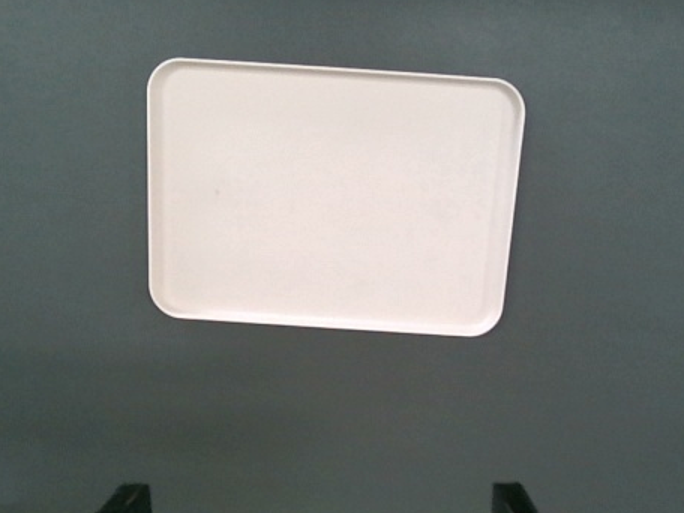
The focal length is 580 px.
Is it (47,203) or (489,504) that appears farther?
(489,504)

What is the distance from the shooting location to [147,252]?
0.62 meters

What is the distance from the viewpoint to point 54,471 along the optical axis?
0.66 m

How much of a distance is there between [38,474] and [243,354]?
0.29 m

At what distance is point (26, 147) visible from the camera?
23.93 inches

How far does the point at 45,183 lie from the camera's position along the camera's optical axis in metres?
0.61

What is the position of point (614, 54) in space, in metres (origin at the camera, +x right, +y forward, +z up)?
(0.272, 0.583, 0.201)

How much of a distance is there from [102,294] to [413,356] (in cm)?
34.5

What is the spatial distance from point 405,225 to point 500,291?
0.12 meters

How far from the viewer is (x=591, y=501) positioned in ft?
2.15

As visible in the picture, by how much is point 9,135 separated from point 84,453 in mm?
360

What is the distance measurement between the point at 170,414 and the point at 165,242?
0.648 ft

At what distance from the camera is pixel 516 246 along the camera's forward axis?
61.3 cm

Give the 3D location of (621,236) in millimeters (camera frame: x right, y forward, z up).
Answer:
(297, 609, 21)

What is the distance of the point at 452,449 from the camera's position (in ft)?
2.13

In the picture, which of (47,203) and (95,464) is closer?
(47,203)

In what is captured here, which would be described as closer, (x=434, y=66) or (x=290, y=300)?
(x=434, y=66)

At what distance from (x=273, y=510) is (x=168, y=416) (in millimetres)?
167

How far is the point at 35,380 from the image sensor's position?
2.121 ft

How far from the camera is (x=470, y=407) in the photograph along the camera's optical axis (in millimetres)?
641

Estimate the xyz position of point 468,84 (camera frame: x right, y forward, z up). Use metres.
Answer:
(0.127, 0.589, 0.172)
